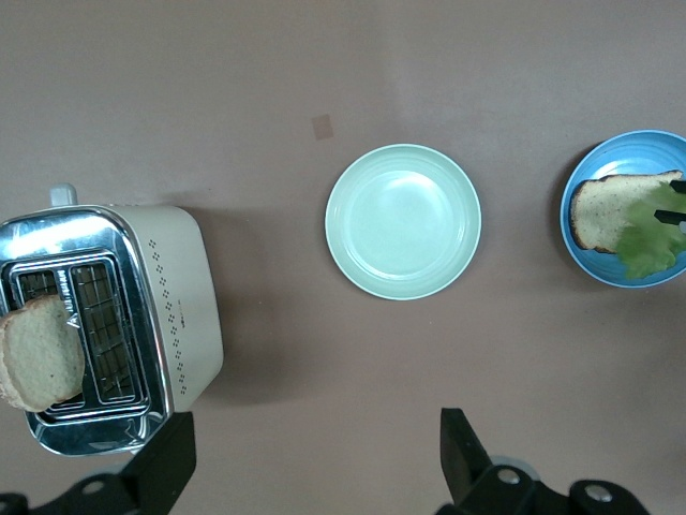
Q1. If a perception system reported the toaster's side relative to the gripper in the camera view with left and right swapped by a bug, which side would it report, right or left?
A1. right

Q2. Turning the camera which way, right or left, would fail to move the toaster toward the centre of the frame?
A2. right

